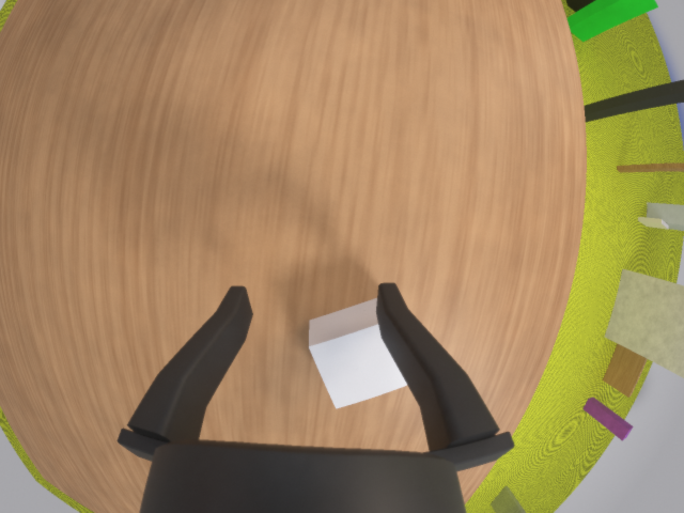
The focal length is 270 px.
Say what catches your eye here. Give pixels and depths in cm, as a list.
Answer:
- block (353, 355): 13.1 cm

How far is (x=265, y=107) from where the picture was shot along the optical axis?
0.139 m

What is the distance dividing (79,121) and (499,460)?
255.8cm

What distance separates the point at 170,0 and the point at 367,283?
0.264 m

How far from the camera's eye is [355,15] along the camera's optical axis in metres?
0.132

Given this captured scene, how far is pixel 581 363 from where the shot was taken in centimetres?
137.3

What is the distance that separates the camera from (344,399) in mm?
136

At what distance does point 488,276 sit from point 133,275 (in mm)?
244

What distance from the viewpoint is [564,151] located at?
16.2 cm

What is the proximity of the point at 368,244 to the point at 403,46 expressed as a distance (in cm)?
13.5

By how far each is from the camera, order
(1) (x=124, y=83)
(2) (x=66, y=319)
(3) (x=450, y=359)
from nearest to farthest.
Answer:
(3) (x=450, y=359)
(1) (x=124, y=83)
(2) (x=66, y=319)

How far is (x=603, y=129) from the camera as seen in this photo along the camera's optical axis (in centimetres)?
109.7

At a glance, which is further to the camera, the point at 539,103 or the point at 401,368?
the point at 539,103

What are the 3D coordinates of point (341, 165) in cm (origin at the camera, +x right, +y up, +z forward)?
(0.0, 5.2, 14.9)

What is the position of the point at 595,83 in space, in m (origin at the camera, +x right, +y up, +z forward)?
(1.797, 1.222, 1.039)

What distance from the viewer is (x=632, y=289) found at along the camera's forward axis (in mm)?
1174

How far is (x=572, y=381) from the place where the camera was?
138.9cm

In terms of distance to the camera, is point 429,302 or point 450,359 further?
point 429,302
